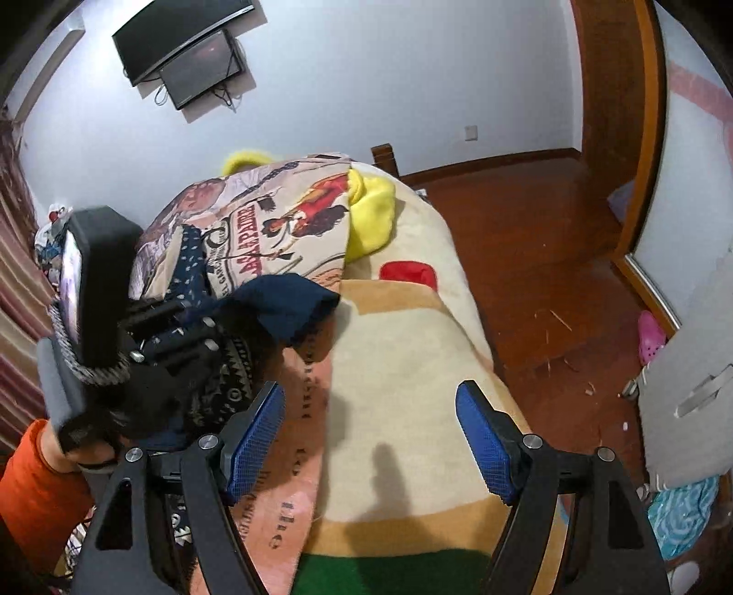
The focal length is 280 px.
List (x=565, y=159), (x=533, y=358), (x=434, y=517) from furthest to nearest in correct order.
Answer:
(x=565, y=159), (x=533, y=358), (x=434, y=517)

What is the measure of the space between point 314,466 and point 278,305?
124 millimetres

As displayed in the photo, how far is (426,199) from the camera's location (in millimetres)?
1392

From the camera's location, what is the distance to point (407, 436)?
0.18 m

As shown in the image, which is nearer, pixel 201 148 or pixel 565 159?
pixel 201 148

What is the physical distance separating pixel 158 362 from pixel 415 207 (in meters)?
0.49

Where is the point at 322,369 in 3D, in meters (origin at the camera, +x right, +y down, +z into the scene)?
(-0.038, 0.049, 0.222)

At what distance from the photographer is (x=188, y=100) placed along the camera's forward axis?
2.842ft

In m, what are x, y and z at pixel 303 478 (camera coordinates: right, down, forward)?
(-0.045, 0.115, 0.161)

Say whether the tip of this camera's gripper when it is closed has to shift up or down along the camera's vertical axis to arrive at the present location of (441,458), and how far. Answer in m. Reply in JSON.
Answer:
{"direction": "down", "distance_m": 0.064}

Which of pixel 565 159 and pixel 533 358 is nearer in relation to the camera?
pixel 533 358

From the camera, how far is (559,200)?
3.737ft

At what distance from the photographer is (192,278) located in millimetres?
367

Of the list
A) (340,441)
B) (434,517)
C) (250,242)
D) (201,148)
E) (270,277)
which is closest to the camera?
(434,517)

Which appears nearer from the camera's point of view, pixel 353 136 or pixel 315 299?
pixel 315 299

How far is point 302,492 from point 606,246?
4.468ft

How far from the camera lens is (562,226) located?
102.7 cm

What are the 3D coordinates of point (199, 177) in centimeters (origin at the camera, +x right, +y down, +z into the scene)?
(-96.7, -74.4, 125.7)

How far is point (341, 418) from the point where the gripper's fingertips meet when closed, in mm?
80

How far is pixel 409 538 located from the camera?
0.417ft

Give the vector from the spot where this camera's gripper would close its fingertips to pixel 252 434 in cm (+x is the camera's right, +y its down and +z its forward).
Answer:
(-4.0, 0.5, -4.9)

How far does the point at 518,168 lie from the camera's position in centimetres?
141.0

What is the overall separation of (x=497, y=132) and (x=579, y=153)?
0.70m

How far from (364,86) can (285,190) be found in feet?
3.43

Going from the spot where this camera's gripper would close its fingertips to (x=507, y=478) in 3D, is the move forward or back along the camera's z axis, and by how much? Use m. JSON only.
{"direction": "back", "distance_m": 0.066}

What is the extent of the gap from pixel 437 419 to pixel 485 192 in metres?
1.45

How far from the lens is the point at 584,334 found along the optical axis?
719 millimetres
